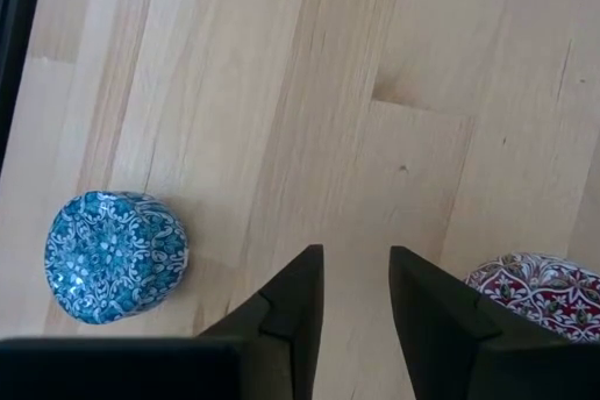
For the TCP to aim directly at the red mosaic holder at x=559, y=299, the required in-plane correction is 6.1 cm right and 1.3 cm down.
For the fingers to line up with the blue mosaic holder at x=115, y=257, the hand should shift 10.2 cm left.
Seen from the camera, the red mosaic holder at x=559, y=299 lies at a depth of 11.4 cm.
